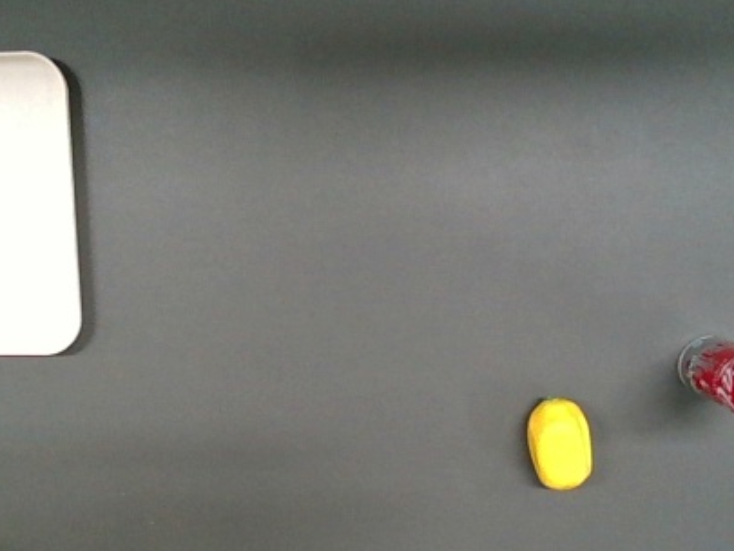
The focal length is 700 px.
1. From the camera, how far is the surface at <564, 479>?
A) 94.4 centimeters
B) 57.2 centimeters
B
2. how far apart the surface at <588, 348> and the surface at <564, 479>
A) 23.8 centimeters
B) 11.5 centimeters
B
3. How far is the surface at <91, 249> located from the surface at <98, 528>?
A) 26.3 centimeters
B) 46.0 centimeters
A
